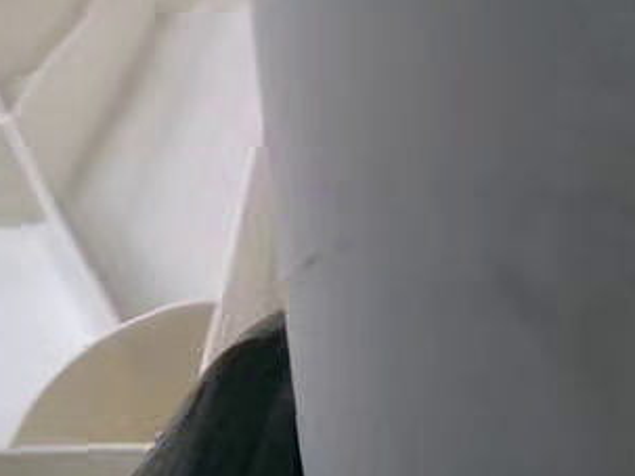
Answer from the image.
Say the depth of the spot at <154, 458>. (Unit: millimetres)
approx. 66 millimetres

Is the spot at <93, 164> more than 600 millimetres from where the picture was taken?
no

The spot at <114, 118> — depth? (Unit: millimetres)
approx. 319 millimetres

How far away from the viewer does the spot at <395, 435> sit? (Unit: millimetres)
approx. 53 millimetres

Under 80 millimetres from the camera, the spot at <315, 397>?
yes

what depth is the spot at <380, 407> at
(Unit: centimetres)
approx. 5.3 centimetres

